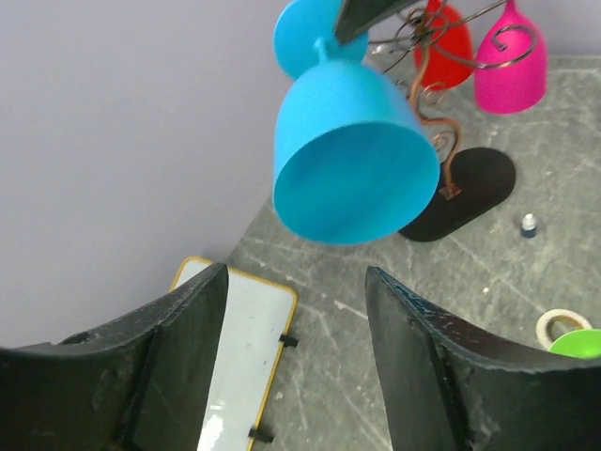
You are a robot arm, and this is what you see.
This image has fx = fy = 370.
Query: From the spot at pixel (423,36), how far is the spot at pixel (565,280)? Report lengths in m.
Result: It's about 0.380 m.
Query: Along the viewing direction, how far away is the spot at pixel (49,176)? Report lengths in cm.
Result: It's 49.5 cm away.
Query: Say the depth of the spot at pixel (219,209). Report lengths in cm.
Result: Roughly 73.9 cm from the viewpoint.
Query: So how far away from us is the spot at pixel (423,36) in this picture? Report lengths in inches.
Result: That's 15.6 in.
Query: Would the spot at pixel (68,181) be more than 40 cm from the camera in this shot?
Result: yes
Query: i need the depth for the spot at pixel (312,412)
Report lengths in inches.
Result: The spot at pixel (312,412) sits about 22.2 in away.
